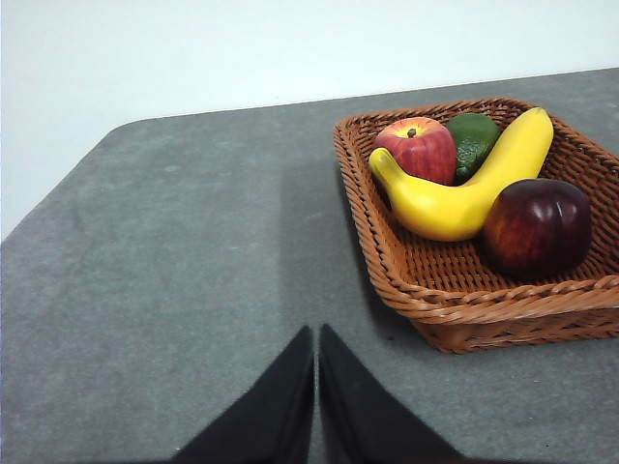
Prompt: Answer this for the image: pixel [328, 261] closer to the camera than pixel [301, 418]?
Options: Yes | No
Response: No

Prompt: In terms of distance to the camera, which is greater: pixel [324, 234] or pixel [97, 344]?
Options: pixel [324, 234] | pixel [97, 344]
Response: pixel [324, 234]

Prompt: What's the z-distance of pixel [216, 386] from the camera?
Options: 10.0 inches | 6.0 inches | 3.6 inches
Response: 10.0 inches

Prompt: Give me the range from the camera to pixel [91, 175].
Options: 67.1 inches | 21.0 inches | 45.5 inches | 30.9 inches
Response: 21.0 inches

Prompt: In the actual world, pixel [91, 175] is how far from pixel [324, 234]?
Options: 8.7 inches | 12.9 inches
Response: 12.9 inches

Prompt: What's the z-distance of pixel [390, 181] from the camera?
Options: 11.6 inches | 23.8 inches | 34.1 inches | 16.6 inches
Response: 11.6 inches

Prompt: How far off is pixel [301, 418] from pixel [390, 181]?
Options: 18.9 inches | 8.7 inches
Response: 8.7 inches

